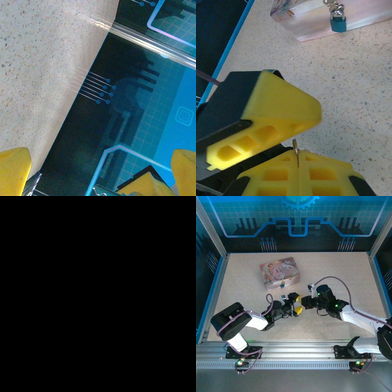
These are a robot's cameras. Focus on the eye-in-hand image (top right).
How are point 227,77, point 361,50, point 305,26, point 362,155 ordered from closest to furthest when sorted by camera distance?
point 227,77 < point 362,155 < point 361,50 < point 305,26

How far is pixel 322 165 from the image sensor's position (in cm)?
7.2

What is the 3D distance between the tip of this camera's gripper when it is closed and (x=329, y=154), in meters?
0.156

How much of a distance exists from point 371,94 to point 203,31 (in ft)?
2.042

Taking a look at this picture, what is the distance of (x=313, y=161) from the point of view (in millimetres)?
76

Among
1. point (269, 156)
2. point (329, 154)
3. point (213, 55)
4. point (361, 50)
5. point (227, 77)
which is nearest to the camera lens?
point (227, 77)

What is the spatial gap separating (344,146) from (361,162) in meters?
0.030

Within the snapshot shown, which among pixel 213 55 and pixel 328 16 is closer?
pixel 328 16

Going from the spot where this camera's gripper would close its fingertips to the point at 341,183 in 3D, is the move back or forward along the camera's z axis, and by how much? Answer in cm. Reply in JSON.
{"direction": "back", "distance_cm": 3.4}

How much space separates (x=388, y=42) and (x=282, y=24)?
0.605ft

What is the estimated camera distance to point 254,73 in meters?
0.091

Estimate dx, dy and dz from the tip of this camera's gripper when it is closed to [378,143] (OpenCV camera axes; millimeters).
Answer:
(104, 22, 105)

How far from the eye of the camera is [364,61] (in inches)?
9.63

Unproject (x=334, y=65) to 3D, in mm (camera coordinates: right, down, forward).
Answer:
(70, -57, 277)

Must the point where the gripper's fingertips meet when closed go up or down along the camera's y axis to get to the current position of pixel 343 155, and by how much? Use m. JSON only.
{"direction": "down", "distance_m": 0.044}

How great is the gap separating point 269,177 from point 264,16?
1.717 ft

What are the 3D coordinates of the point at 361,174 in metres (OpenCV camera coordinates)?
(0.086, 0.097, 0.198)

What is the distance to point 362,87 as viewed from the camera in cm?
23.3

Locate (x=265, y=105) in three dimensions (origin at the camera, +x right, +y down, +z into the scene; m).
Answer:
(-0.013, 0.004, 0.074)

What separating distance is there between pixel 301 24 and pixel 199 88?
530 millimetres

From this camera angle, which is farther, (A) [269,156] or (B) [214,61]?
(B) [214,61]

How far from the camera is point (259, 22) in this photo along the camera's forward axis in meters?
0.512

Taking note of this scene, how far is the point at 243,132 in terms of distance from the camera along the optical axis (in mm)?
72

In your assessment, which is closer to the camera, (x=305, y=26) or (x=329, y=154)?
(x=329, y=154)

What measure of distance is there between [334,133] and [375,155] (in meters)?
0.062

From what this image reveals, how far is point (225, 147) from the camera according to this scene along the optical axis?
0.273ft

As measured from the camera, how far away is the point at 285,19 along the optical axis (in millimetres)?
287
